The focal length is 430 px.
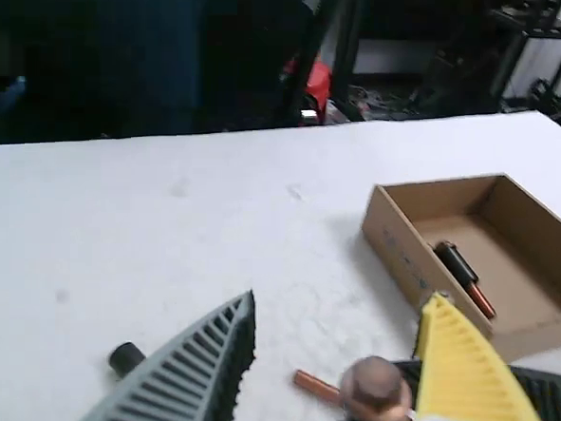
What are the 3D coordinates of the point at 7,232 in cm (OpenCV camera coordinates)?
(-21.4, 1.7, 33.9)

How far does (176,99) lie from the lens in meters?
0.492

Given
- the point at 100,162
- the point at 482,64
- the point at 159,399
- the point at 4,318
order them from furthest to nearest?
1. the point at 482,64
2. the point at 100,162
3. the point at 4,318
4. the point at 159,399

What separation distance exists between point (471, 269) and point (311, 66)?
505 mm

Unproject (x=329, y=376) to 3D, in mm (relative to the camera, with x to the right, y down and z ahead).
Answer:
(32, 108, 278)

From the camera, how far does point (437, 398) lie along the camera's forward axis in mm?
83

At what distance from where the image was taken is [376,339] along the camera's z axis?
305 mm

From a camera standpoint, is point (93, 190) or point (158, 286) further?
point (93, 190)

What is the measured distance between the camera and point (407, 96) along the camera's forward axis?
2.464m

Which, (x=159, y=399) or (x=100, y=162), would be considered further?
(x=100, y=162)

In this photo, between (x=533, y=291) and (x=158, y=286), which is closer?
(x=158, y=286)

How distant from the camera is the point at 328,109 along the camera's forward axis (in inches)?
85.95

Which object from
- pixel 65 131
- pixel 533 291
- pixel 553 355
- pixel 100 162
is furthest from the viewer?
pixel 65 131

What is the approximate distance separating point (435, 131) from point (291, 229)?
30.2 cm

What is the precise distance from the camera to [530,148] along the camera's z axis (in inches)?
22.75

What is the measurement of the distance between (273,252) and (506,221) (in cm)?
23.1

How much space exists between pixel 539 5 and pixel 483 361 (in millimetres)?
2040

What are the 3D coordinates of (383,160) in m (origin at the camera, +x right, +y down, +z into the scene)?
(0.121, -0.059, 0.501)

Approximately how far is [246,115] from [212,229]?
0.436 meters

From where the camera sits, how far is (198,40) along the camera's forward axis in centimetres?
49.6

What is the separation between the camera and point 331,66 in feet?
7.480

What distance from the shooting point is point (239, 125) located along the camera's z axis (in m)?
0.777

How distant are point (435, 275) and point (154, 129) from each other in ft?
1.154
